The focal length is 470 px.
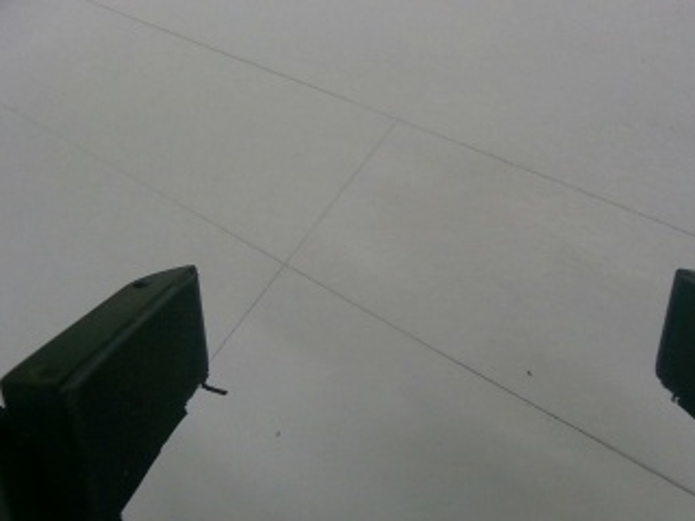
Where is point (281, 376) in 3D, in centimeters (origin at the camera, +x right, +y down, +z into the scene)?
(-2.5, 4.5, 18.7)

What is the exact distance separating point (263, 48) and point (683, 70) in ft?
0.730

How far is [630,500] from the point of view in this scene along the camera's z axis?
14.4 centimetres

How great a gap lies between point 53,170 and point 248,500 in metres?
0.202

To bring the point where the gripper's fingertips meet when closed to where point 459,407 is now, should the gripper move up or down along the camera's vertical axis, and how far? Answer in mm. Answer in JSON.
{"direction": "down", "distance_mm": 47}

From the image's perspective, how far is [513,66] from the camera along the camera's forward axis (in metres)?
0.237

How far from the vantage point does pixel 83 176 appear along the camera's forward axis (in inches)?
10.08

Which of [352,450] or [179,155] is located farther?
[179,155]

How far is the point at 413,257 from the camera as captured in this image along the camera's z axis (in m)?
0.199

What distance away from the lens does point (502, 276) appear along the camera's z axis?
0.187 meters

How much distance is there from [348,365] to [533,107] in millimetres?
152

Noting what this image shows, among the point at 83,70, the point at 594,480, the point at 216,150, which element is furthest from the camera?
the point at 83,70

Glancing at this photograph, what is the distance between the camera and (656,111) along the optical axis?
0.683ft

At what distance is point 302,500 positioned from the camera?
6.48 inches

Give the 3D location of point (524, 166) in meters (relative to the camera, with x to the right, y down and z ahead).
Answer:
(0.081, -0.043, 0.209)

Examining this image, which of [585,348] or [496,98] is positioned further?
[496,98]

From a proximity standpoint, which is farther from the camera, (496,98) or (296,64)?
(296,64)

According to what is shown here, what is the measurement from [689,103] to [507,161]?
0.091 m

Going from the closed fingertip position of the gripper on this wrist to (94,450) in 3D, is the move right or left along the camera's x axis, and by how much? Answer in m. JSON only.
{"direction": "left", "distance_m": 0.050}

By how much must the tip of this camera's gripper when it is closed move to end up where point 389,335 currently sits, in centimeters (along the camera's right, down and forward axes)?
(-0.1, 2.3, 7.4)

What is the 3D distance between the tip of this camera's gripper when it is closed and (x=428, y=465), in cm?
8.2

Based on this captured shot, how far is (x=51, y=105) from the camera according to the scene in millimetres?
288

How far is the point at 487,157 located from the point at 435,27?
9.7cm

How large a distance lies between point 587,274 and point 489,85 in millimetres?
111

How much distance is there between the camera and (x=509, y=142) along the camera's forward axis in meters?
0.216

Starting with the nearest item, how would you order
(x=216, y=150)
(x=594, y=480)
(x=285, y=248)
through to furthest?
(x=594, y=480)
(x=285, y=248)
(x=216, y=150)

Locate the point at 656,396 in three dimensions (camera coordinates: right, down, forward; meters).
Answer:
(0.108, 0.047, 0.155)
